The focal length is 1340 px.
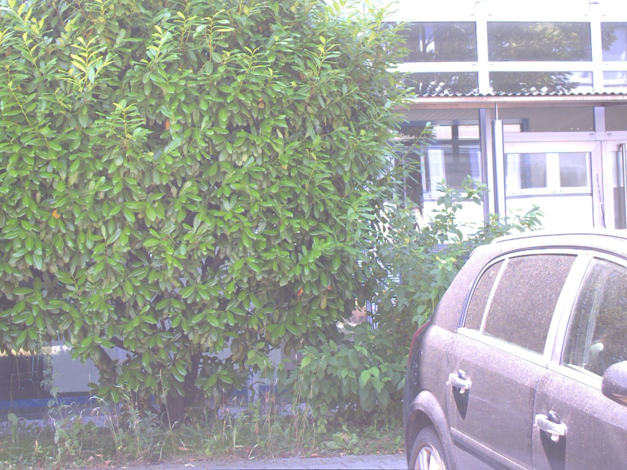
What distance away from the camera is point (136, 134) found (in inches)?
318

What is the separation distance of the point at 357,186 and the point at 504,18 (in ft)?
16.2

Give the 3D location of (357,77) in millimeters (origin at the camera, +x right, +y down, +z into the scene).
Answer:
(289, -1020, 8768)

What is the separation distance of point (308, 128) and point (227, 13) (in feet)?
2.91

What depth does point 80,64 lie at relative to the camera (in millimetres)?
8203

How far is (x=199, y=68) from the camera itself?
8297 millimetres

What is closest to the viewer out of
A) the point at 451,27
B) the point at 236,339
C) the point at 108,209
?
the point at 108,209

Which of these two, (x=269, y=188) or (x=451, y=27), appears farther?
(x=451, y=27)

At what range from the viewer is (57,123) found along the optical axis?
805 cm

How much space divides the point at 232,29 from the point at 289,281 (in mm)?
1622

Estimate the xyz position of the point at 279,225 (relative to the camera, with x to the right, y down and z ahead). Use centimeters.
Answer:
(-21, -6, 845)

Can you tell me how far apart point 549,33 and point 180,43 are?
6558 millimetres

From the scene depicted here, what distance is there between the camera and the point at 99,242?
8189 millimetres

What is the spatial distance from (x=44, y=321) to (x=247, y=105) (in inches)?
72.0

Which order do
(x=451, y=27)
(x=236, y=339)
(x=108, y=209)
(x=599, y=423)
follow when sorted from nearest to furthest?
1. (x=599, y=423)
2. (x=108, y=209)
3. (x=236, y=339)
4. (x=451, y=27)

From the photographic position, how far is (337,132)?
9133 mm

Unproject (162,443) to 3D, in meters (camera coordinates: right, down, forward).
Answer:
(-0.96, 1.32, 8.58)

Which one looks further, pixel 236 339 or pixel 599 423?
pixel 236 339

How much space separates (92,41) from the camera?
27.0 feet

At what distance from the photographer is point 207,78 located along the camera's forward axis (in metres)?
8.39

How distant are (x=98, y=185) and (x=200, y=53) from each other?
1017mm

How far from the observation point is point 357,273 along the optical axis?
863 centimetres
